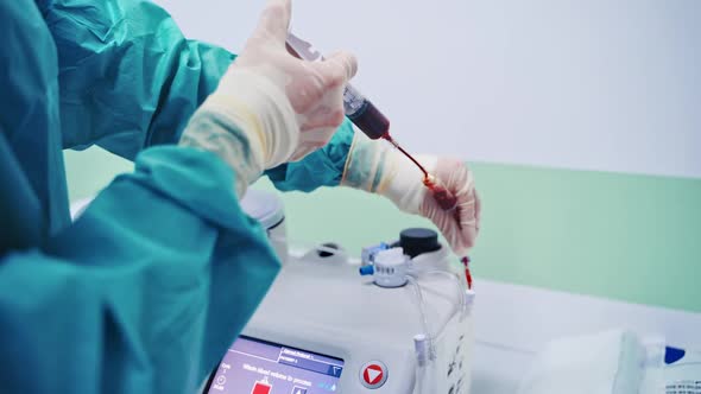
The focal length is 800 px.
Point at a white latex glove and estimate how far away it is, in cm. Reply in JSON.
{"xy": [412, 189], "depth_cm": 92.5}
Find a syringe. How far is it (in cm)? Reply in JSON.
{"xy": [373, 122], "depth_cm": 81.7}
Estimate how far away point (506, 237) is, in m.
1.05
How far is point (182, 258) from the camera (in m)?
0.54
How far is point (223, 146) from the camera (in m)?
0.60
